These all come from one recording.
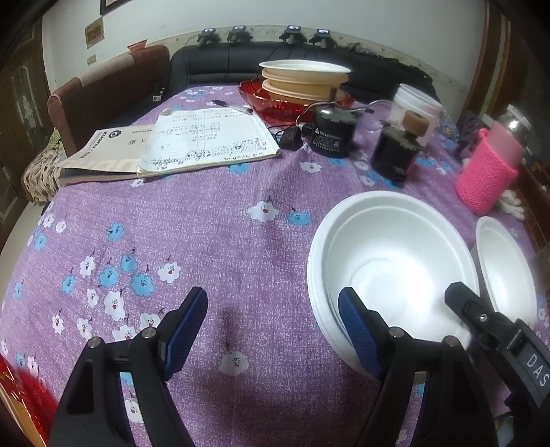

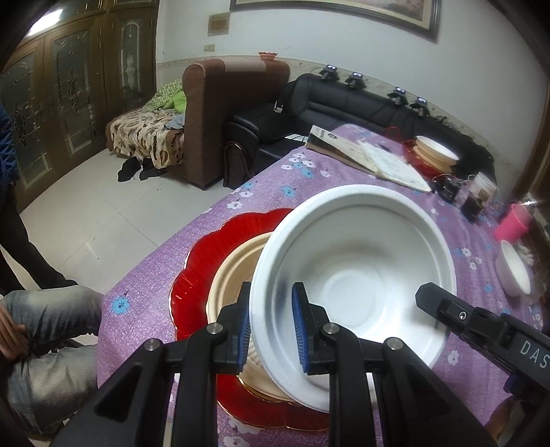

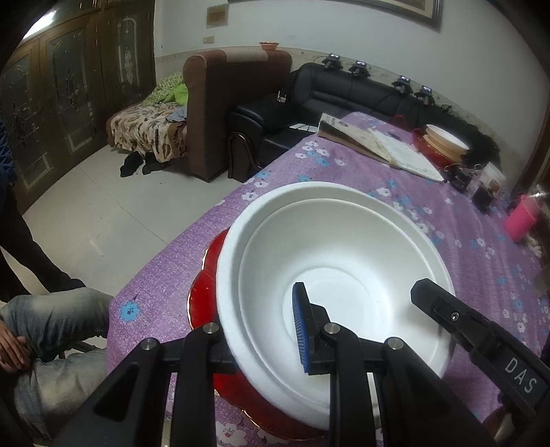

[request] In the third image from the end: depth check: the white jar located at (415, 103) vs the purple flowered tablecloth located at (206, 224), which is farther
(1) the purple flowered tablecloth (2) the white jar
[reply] (2)
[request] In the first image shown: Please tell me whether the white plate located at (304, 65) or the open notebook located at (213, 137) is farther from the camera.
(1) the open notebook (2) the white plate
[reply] (2)
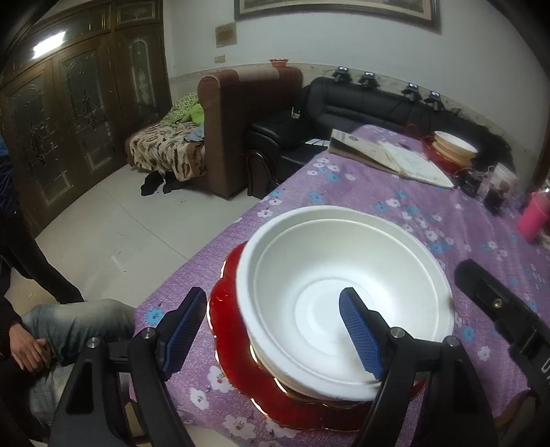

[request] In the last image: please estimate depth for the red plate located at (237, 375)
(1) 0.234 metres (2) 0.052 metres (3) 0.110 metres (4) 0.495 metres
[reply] (3)
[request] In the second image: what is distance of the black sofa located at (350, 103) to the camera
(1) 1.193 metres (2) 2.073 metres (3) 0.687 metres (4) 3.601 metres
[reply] (1)
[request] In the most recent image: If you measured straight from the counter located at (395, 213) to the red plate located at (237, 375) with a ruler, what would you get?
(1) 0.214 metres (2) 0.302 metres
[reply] (2)
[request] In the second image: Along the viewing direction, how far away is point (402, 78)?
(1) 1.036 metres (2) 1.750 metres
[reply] (1)
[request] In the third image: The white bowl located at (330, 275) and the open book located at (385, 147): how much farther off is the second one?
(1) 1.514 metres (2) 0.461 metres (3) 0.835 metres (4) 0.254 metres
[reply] (4)
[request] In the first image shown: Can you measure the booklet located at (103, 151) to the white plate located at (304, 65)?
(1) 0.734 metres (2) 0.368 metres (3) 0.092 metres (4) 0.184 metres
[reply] (2)
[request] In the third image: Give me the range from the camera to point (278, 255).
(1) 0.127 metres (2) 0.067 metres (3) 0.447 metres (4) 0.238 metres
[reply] (1)
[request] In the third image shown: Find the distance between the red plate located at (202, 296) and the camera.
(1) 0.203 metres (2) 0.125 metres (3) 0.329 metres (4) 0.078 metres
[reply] (2)
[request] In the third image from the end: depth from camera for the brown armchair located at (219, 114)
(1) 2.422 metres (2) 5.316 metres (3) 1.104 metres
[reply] (3)
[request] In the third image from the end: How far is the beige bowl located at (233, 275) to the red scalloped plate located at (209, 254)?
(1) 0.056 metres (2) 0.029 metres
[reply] (2)
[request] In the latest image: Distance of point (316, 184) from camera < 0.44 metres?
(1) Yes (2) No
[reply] (1)
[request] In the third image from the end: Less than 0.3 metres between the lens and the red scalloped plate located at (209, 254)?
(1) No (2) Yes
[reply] (2)
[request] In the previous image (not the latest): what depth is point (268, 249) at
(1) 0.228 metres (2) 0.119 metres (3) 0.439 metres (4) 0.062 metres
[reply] (2)
